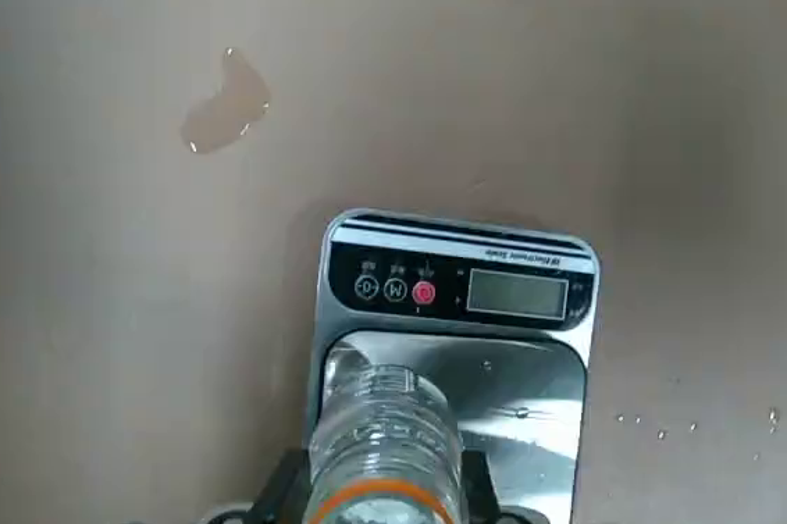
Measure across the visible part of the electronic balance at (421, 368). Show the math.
Actual size ≈ 14.0 cm
Edges: (313, 356), (585, 388)
Size in the image = √((585 − 313)² + (388 − 356)²) = 274 px
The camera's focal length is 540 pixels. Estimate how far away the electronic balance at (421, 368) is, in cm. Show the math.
Distance from the camera = focal length × actual size ÷ size in the image = 540 × 14.0 ÷ 274 = 27.6 cm
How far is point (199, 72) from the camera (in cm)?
26.4
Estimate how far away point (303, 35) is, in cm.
27.2
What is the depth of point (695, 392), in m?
0.33
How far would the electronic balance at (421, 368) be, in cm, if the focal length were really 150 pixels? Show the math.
Distance from the camera = focal length × actual size ÷ size in the image = 150 × 14.0 ÷ 274 = 7.7 cm
